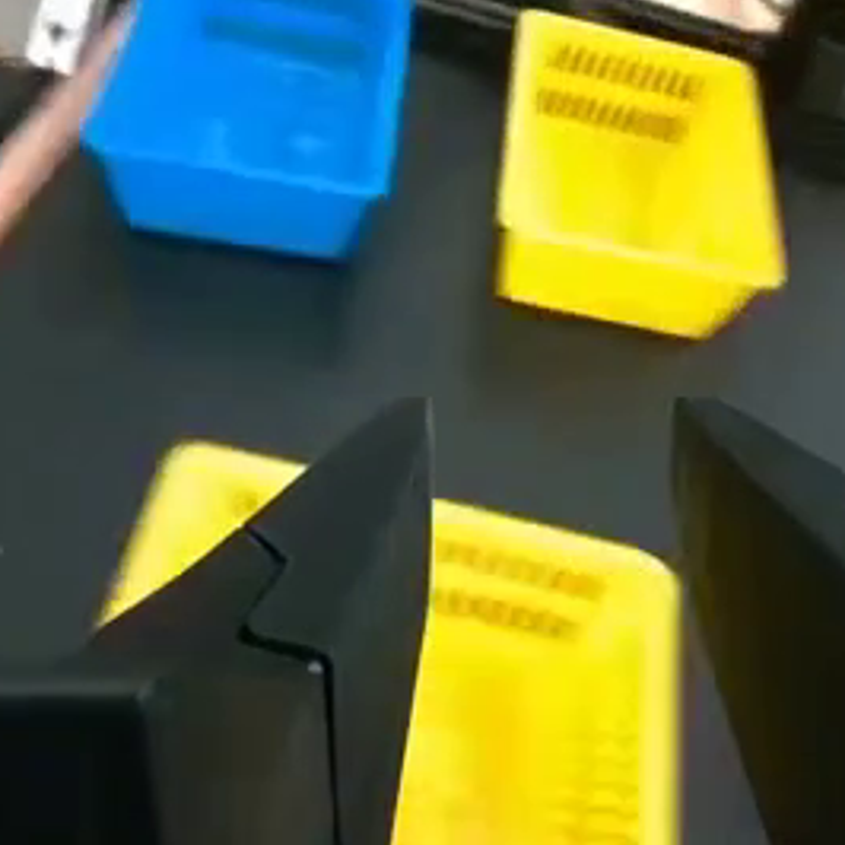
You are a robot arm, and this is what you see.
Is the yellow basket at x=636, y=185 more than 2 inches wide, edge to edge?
Yes.
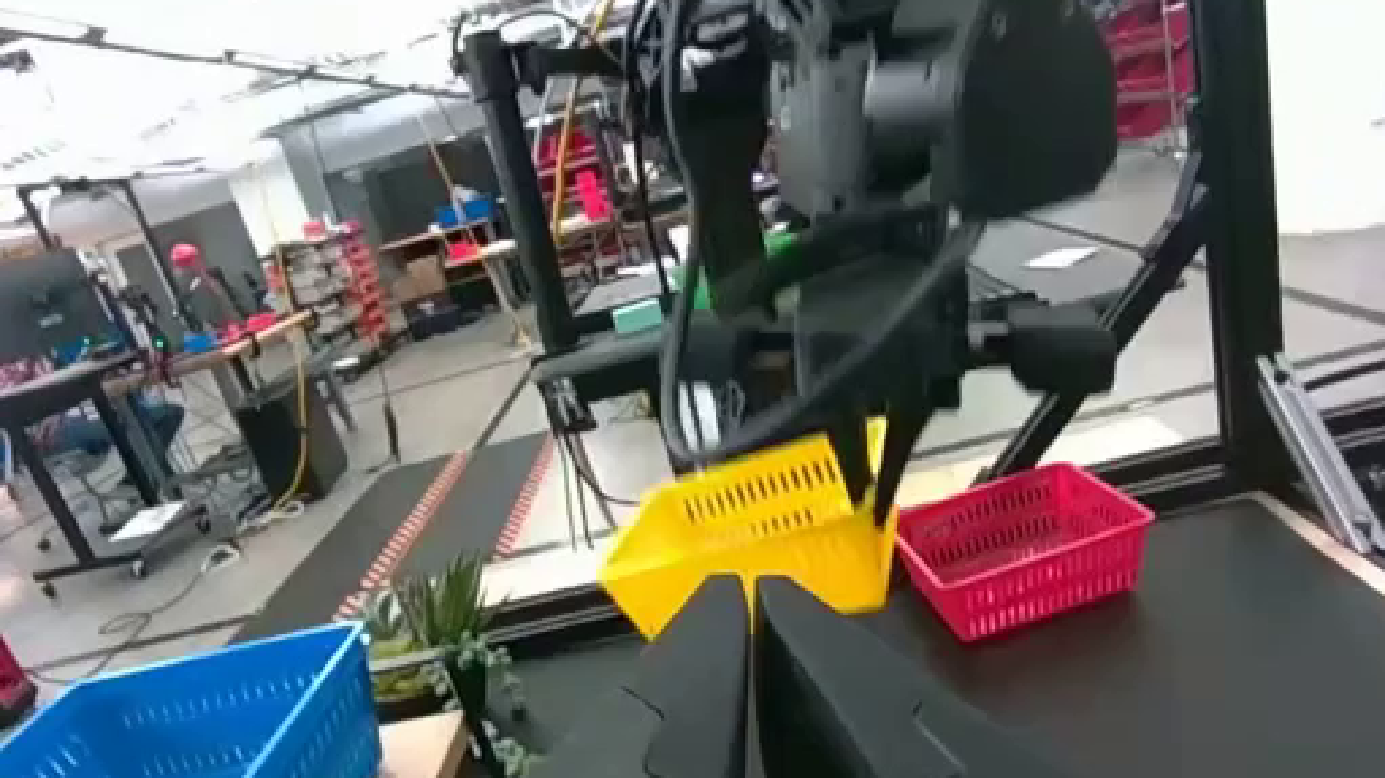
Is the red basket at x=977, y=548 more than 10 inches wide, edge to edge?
No.
